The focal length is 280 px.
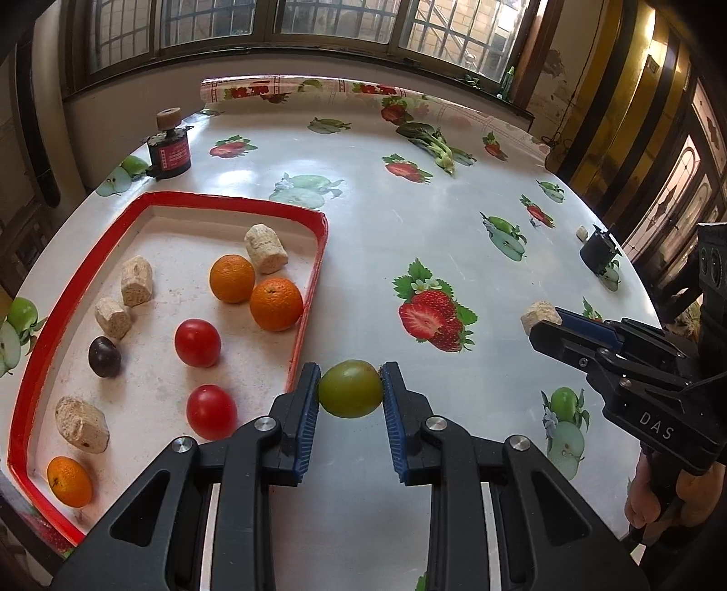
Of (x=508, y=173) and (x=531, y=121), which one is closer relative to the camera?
(x=508, y=173)

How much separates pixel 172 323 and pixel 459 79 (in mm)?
1479

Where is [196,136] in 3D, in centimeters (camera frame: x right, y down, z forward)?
(-26.6, -28.2, 37.7)

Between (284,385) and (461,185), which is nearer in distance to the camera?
(284,385)

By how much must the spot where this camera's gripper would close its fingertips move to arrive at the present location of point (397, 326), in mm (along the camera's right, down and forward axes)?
(37, -13, 83)

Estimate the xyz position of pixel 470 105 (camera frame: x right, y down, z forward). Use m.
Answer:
(0.587, -0.935, 1.030)

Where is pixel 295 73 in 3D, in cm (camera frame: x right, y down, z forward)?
(-24.6, -102.7, 96.2)

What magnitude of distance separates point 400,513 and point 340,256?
209 mm

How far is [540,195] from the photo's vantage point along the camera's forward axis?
47.6cm

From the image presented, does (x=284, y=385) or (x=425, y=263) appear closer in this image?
(x=284, y=385)

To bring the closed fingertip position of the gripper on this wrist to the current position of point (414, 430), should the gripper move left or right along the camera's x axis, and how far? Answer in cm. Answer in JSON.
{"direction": "right", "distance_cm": 2.0}

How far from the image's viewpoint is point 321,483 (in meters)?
0.14

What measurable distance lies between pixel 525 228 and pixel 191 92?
153.1cm

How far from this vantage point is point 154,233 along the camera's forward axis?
0.742 ft

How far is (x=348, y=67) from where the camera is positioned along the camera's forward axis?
94.2 centimetres

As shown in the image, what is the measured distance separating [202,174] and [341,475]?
36.3 centimetres

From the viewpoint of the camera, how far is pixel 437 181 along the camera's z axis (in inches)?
15.00

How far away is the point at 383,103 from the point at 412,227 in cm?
40.3

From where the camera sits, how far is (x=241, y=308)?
0.641 ft

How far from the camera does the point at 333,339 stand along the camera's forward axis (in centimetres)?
19.8

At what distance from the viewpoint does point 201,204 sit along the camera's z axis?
233 millimetres

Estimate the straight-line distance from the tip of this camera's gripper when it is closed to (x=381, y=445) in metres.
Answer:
0.07

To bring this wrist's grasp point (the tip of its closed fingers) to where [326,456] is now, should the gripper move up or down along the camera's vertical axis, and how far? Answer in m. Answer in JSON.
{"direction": "down", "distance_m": 0.060}

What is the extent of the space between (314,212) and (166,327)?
153 millimetres

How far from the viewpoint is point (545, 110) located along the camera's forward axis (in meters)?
0.94

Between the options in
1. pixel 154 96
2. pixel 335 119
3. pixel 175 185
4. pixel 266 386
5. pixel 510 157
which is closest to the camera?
pixel 266 386

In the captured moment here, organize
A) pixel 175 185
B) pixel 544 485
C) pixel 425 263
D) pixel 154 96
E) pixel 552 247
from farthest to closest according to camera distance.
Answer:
1. pixel 154 96
2. pixel 552 247
3. pixel 175 185
4. pixel 425 263
5. pixel 544 485
